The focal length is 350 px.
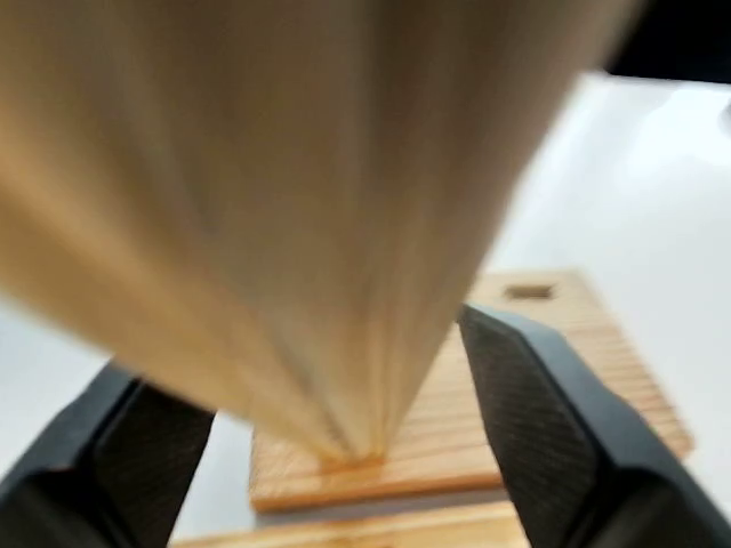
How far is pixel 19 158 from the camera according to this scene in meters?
0.067

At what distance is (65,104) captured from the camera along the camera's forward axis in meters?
0.065

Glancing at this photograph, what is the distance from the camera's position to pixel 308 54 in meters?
0.060

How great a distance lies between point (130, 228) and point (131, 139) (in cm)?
1.6

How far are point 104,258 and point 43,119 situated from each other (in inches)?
1.13

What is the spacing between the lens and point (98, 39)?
0.063 metres

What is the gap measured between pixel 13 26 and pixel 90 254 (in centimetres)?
4.8

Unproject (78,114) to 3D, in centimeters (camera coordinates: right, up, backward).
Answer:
(-5.1, 3.3, -6.4)

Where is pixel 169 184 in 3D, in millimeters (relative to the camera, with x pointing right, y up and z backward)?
(-33, 19, -61)

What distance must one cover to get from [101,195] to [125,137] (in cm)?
1.2

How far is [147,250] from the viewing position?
2.52 inches

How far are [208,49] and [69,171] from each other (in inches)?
1.41

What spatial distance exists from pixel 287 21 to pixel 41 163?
2.14 inches

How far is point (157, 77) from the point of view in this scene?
0.198 ft

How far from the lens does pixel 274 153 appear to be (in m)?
0.059

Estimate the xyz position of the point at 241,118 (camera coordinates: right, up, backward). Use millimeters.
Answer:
(-19, 29, -58)

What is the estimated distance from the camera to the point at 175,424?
67 mm

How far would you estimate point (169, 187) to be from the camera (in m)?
0.061
